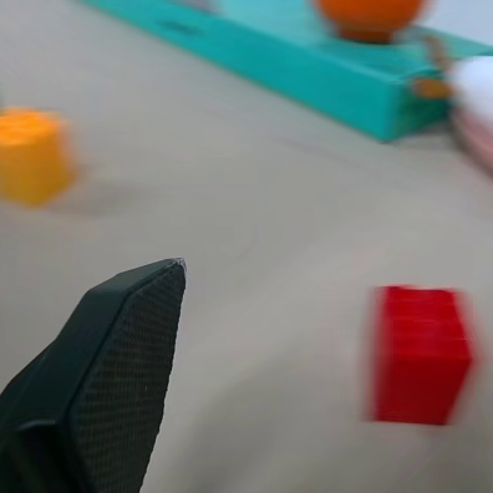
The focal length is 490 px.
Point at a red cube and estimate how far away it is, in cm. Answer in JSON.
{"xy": [420, 352], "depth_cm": 13.6}
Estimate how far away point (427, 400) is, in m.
0.148
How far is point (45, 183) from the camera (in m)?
0.237
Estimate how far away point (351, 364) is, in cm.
17.2
